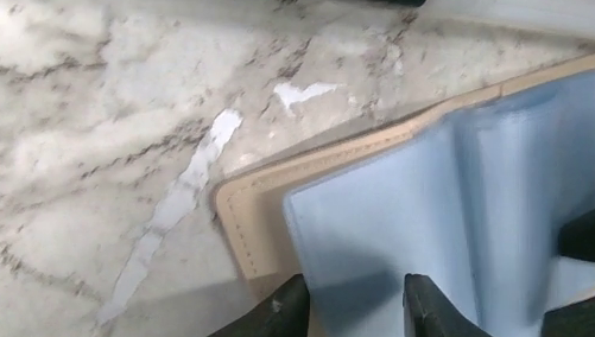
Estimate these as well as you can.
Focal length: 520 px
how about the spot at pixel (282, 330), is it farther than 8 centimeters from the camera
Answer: yep
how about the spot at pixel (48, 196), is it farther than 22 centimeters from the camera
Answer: nope
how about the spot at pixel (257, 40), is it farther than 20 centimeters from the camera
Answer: nope
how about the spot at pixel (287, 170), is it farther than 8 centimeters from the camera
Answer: yep
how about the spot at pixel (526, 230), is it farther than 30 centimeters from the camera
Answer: nope
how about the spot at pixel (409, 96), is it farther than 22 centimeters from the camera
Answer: nope
